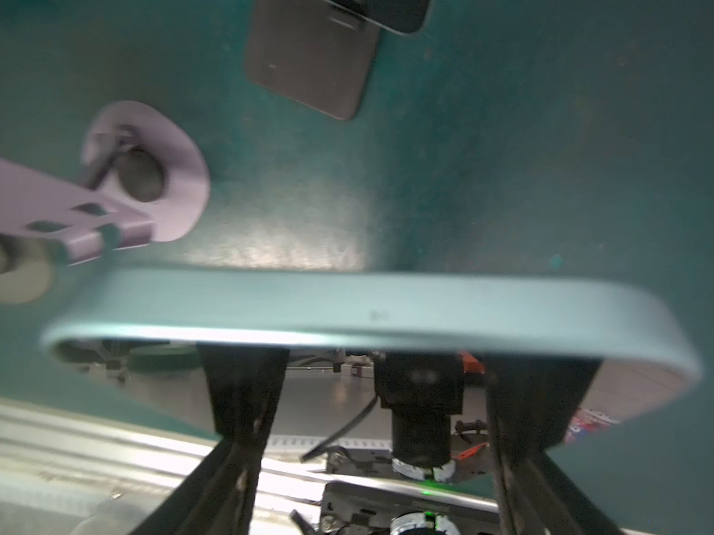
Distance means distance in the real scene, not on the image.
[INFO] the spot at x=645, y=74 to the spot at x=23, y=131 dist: 0.39 meters
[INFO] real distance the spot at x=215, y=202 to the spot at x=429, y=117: 0.15 meters
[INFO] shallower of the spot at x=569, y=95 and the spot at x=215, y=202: the spot at x=569, y=95
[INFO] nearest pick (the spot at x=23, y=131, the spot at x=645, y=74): the spot at x=645, y=74
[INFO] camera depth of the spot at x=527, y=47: 0.16 meters
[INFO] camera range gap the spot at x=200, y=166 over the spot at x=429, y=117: 0.03 meters
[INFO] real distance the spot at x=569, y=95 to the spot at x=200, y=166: 0.23 meters
